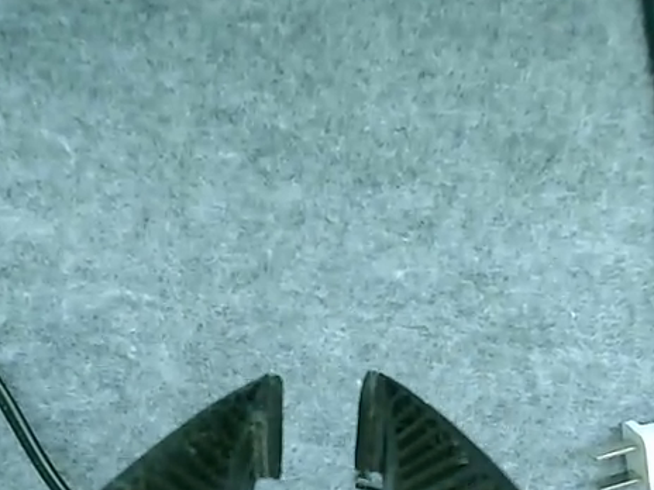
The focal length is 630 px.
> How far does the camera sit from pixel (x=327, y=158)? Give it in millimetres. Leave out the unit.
198
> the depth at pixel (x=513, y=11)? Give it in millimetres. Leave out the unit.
191
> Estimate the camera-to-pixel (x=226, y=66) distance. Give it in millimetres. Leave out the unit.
193
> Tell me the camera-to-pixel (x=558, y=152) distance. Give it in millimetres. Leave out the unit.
198
